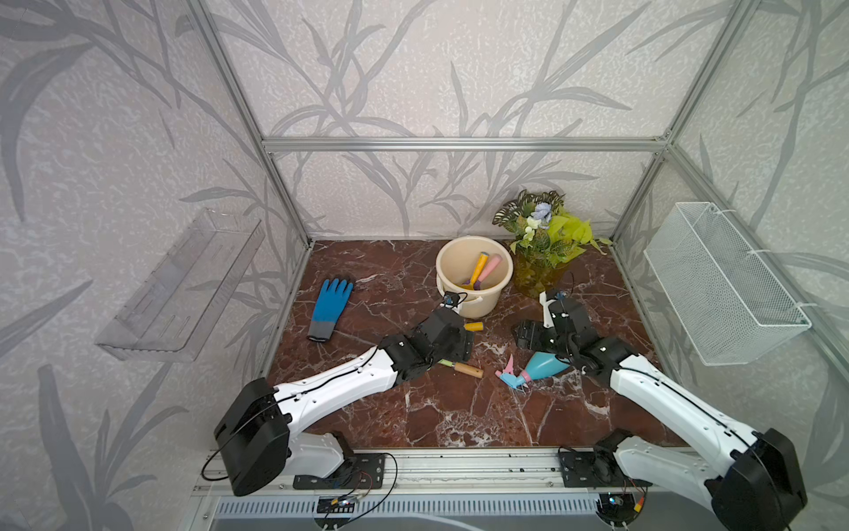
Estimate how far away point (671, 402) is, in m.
0.479
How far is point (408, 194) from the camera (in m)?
1.127
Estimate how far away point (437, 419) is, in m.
0.826
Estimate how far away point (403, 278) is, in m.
1.118
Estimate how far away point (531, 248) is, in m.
0.939
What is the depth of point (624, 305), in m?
1.052
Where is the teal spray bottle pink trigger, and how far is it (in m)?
(542, 364), 0.856 m
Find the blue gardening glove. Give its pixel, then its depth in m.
(331, 300), 1.045 m
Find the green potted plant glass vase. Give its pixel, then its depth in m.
(547, 237), 0.938 m
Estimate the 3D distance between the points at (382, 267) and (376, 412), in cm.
48.9
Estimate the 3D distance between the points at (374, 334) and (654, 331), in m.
0.881
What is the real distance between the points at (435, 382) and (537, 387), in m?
0.278
